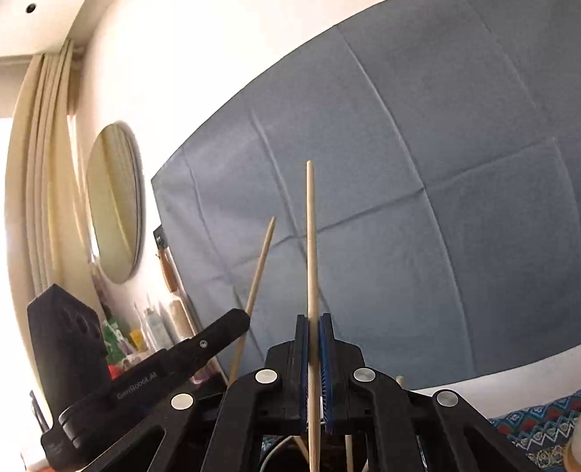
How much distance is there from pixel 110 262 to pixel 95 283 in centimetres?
23.6

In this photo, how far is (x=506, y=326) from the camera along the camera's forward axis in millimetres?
273

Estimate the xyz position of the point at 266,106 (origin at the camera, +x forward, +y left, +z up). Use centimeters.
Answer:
(43.1, 4.4, 22.5)

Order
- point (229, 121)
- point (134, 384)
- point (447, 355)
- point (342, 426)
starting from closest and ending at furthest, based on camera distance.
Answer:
point (342, 426) < point (134, 384) < point (447, 355) < point (229, 121)

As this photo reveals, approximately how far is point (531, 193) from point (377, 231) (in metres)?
0.23

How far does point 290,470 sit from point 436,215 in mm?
328

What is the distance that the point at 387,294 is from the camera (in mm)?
367

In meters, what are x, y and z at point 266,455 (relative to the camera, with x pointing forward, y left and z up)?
(0.157, 0.021, -0.166)

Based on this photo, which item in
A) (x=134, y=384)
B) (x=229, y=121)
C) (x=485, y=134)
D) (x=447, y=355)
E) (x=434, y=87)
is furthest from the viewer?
(x=229, y=121)

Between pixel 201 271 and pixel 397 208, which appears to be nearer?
pixel 397 208

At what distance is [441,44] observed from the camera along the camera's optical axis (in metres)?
0.26

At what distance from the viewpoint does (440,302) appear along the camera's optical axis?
0.33m

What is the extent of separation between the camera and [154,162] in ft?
2.10

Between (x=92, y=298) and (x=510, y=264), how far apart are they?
1.36 metres

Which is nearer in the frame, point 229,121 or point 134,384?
point 134,384

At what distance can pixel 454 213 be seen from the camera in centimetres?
30.1

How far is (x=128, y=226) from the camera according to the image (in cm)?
74.9

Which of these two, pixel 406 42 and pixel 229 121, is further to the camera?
pixel 229 121

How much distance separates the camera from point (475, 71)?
24.9 cm

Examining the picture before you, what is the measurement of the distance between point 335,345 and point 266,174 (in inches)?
15.36

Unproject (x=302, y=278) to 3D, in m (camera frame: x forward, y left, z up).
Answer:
(0.440, -0.020, -0.070)

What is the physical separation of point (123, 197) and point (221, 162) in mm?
461

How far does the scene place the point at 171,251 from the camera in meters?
0.65
